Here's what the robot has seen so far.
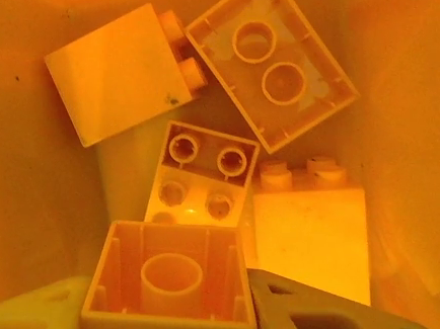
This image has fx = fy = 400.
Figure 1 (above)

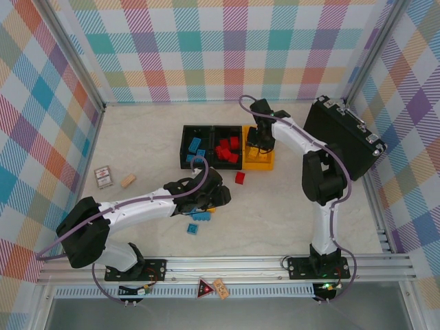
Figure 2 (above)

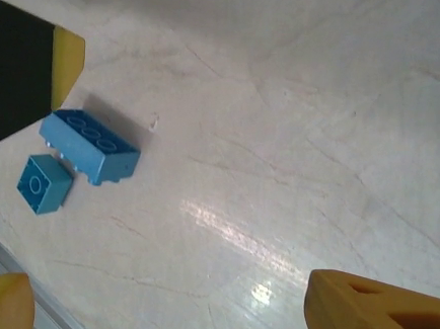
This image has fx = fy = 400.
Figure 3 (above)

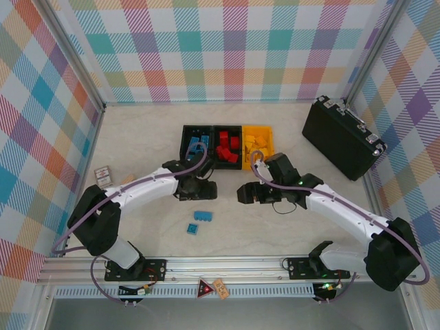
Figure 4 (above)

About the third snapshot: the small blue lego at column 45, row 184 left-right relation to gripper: Left.
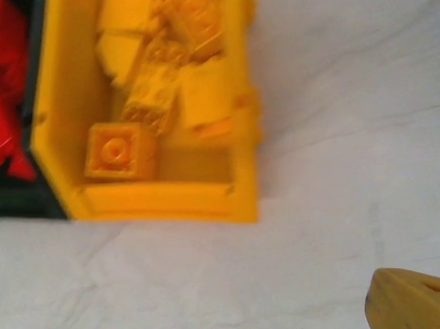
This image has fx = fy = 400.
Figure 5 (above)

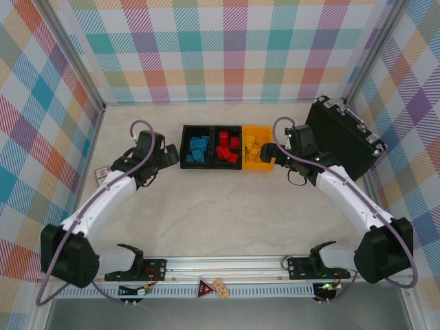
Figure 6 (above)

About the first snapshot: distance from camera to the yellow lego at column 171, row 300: 8.1 centimeters.
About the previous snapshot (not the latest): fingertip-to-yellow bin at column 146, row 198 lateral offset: 1.1 centimeters to the left.
